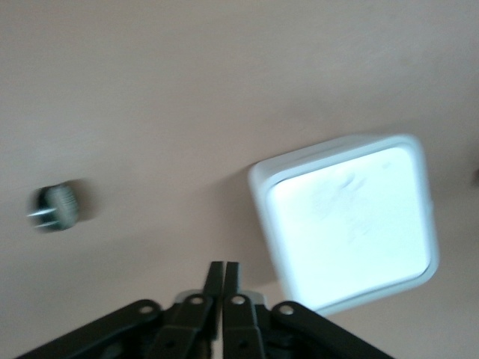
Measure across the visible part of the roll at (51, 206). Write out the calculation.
Physical size: about 5.0 cm
Endpoints: (47, 186), (57, 231)
Size in pixels = sqrt((57 - 47)^2 + (231 - 186)^2) = 46 px
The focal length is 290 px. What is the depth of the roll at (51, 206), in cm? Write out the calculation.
Depth = focal length * physical size / size in pixels = 290 * 5.0 / 46 = 31.5 cm
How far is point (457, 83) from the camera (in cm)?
36.0
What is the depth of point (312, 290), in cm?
26.3
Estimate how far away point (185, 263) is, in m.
0.378
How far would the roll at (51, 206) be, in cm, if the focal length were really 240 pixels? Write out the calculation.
Depth = focal length * physical size / size in pixels = 240 * 5.0 / 46 = 26.1 cm
